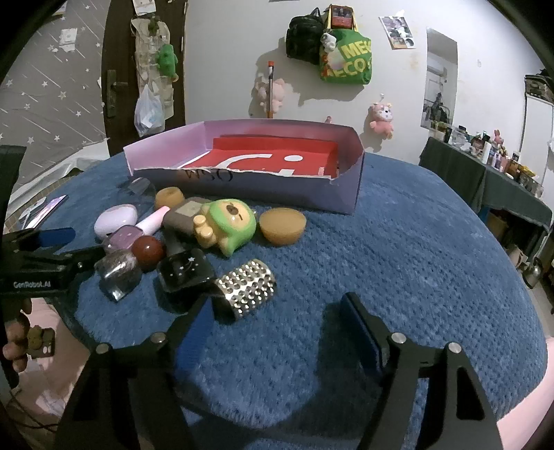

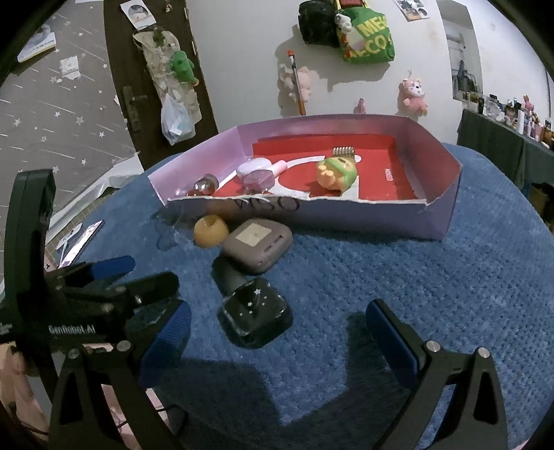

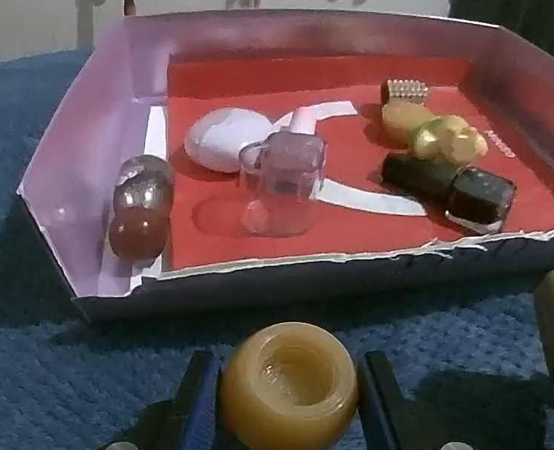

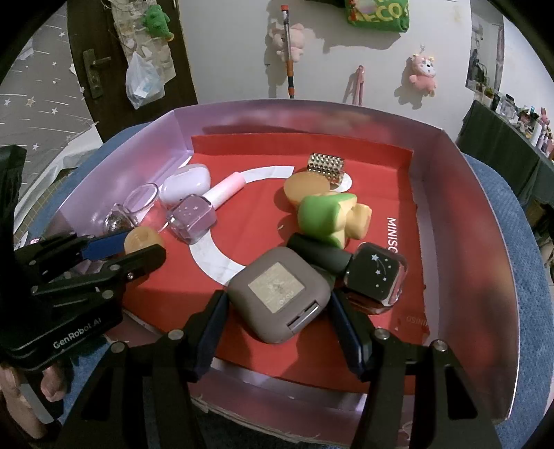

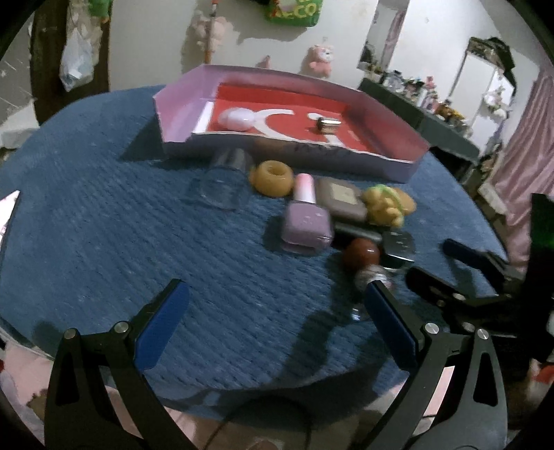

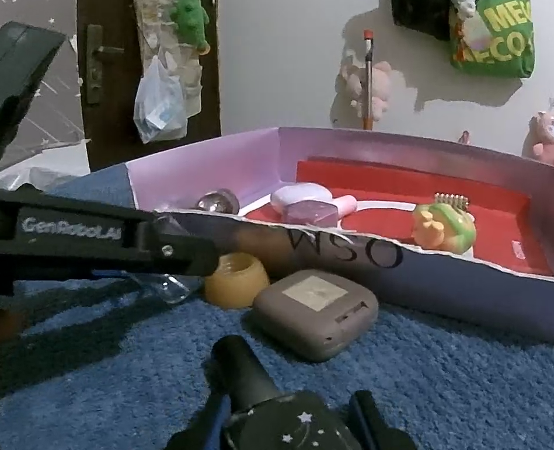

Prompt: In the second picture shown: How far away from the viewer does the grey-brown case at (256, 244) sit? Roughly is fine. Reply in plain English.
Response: 0.16 metres, roughly.

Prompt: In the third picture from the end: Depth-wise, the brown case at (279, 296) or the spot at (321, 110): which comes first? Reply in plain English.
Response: Should be the brown case at (279, 296).

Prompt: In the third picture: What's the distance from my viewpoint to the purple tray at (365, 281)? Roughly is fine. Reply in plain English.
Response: I'd say 0.18 metres.

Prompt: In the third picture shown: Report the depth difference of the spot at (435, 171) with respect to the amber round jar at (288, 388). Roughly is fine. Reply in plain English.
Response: That's about 0.14 metres.

